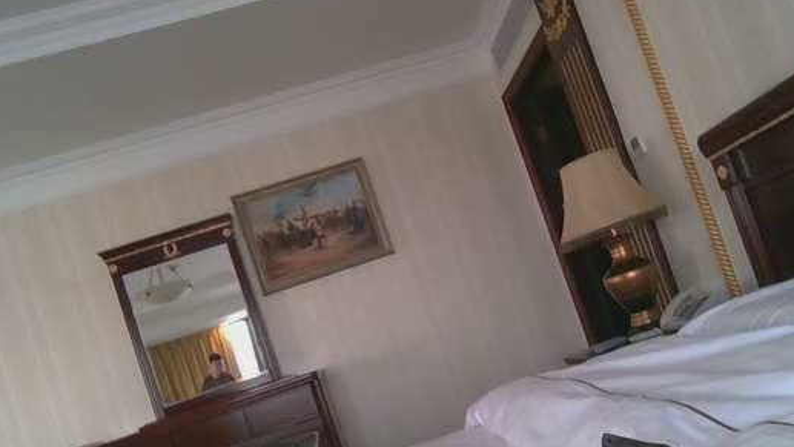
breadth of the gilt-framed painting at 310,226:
79.3 centimeters.
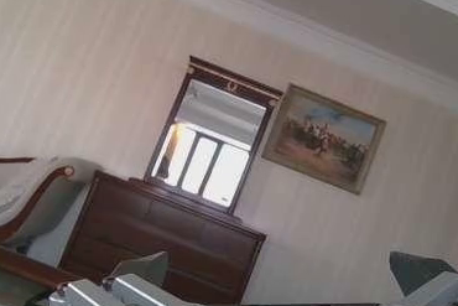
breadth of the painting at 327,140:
81.2 centimeters.
